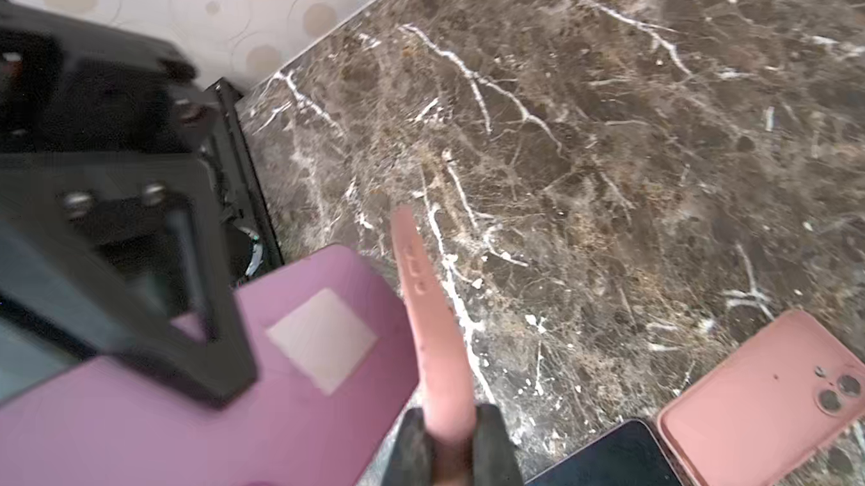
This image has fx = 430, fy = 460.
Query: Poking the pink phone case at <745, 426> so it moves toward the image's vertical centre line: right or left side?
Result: right
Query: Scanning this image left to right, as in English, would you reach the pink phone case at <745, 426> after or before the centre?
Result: after
